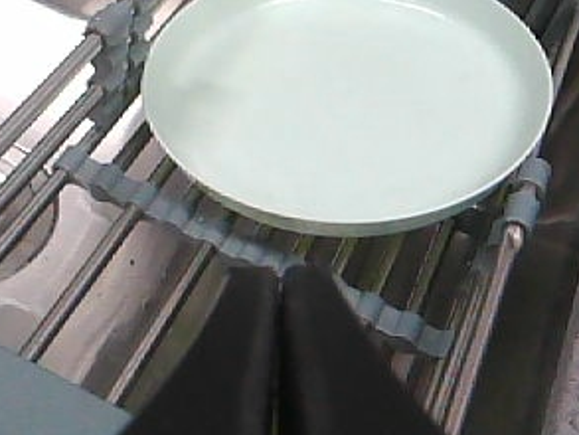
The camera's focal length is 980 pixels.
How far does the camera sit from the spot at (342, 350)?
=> about 9.6 centimeters
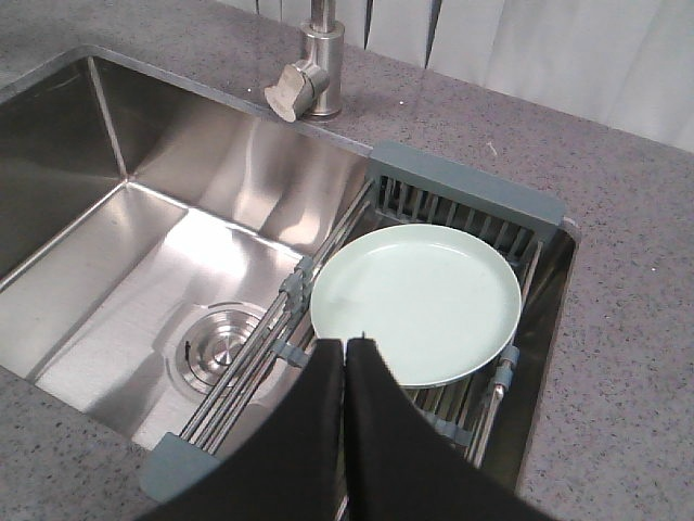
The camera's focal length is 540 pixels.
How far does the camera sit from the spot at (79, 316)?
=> about 62.3 centimeters
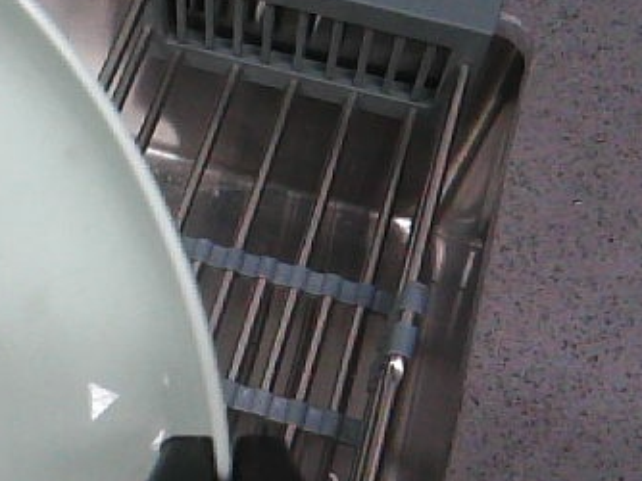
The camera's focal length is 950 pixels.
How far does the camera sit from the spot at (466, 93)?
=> about 49.9 centimeters
